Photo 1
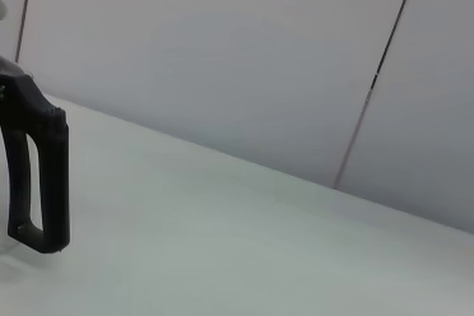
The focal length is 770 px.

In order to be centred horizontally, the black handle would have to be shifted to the right.
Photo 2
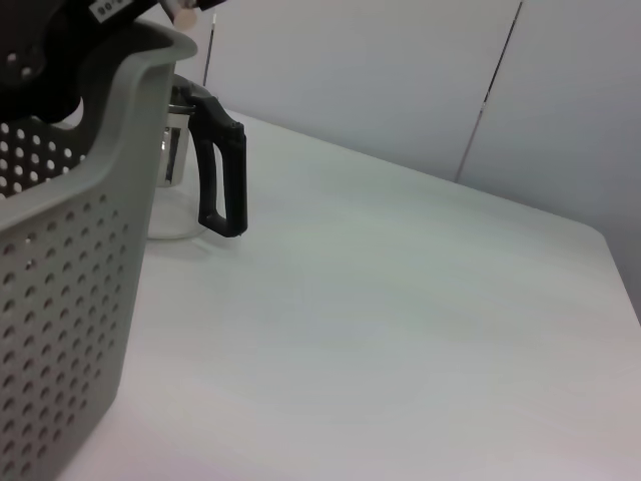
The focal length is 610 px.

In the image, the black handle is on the left.
